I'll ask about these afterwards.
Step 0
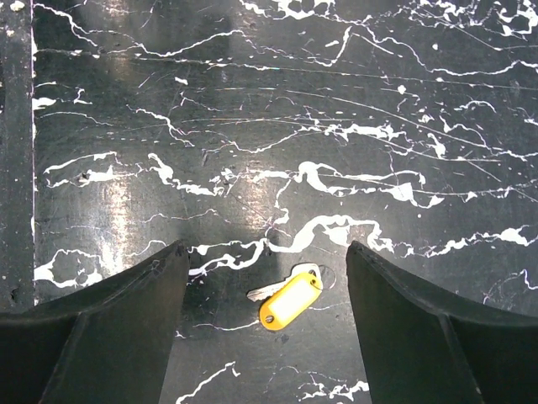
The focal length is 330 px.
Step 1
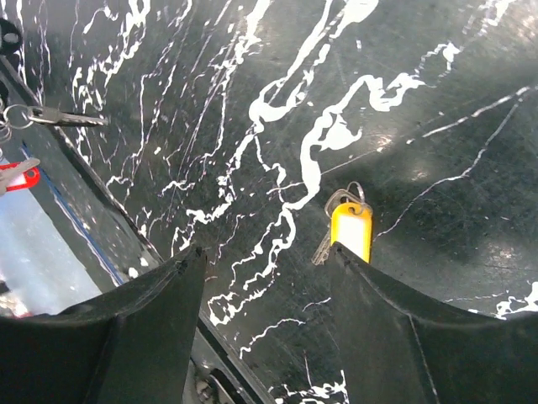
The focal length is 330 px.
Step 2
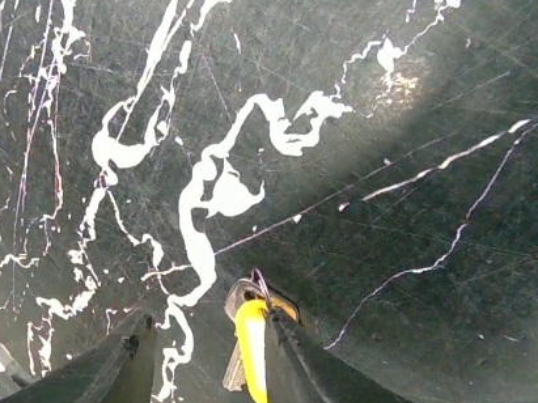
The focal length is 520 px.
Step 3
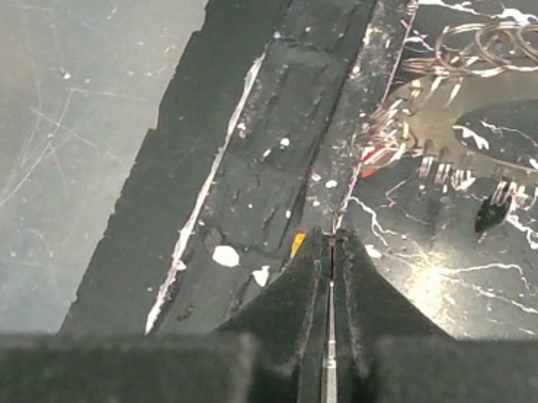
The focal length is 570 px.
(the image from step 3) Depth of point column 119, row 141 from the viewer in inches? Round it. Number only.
17
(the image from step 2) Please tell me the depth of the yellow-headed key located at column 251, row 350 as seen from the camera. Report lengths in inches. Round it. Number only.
6
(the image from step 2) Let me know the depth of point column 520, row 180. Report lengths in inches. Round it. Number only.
5
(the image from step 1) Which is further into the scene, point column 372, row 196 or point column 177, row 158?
point column 177, row 158
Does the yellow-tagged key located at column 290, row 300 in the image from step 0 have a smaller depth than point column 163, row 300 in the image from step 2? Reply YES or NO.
NO
